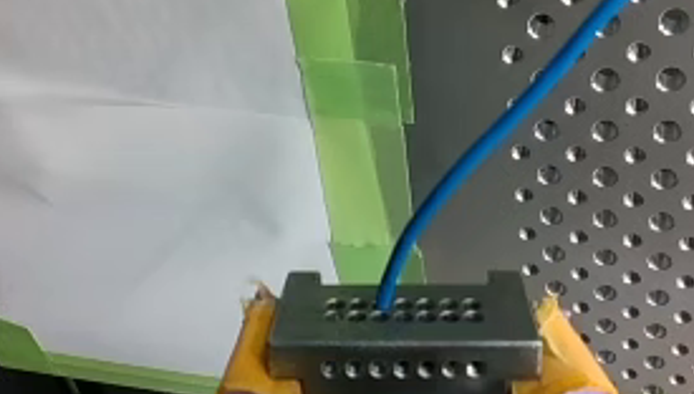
Query: Of the two, the spot at pixel (526, 337) and the spot at pixel (177, 157), which one is farther back?
Result: the spot at pixel (177, 157)
Query: Farther one, the spot at pixel (155, 44) or the spot at pixel (347, 329)?
Result: the spot at pixel (155, 44)
Query: Depth check: is the spot at pixel (278, 370) in front of the spot at pixel (36, 160) from the camera's point of view? Return a boolean.
Result: true
Query: How far away from the viewer does the spot at pixel (415, 392) sit? In centimetres, please. No need to be exact.
Result: around 11cm
